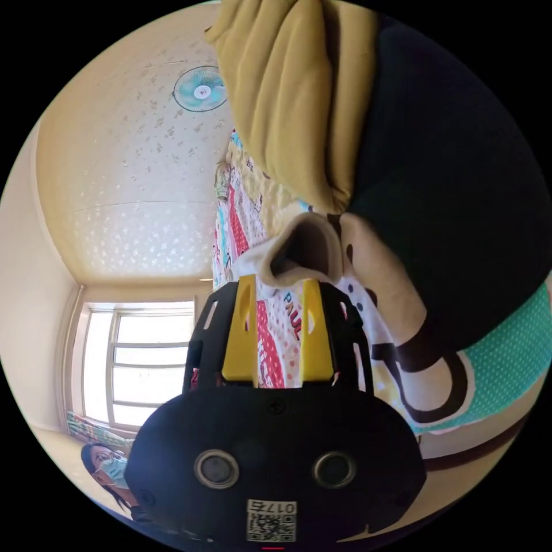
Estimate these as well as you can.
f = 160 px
**Question:** From the camera, how far is the surface at 190,191? Give it in metres. Leave out the unit.
**Answer:** 1.24

**Question:** From the camera, how far is the surface at 294,383? Give it in metres. Leave out the unit.
**Answer:** 0.22

**Question:** From the camera, how far is the surface at 141,249? Give it in metres. Leave out the unit.
**Answer:** 1.50

**Question:** From the camera, how far is the surface at 263,202? Give it in metres. Leave out the unit.
**Answer:** 0.35

**Question:** From the camera, how far is the surface at 152,182? Give it in metres. Leave out the unit.
**Answer:** 1.02

**Question:** From the camera, how far is the surface at 161,256? Give it in metres. Leave out the unit.
**Answer:** 1.69

**Question:** Estimate the camera's range to the surface at 160,286. Give it in metres. Leave out the unit.
**Answer:** 2.03

**Question:** Find the real distance, not the image one, between the surface at 152,182 and the surface at 141,249. Give it in metres. Leave out the unit.
**Answer:** 0.86

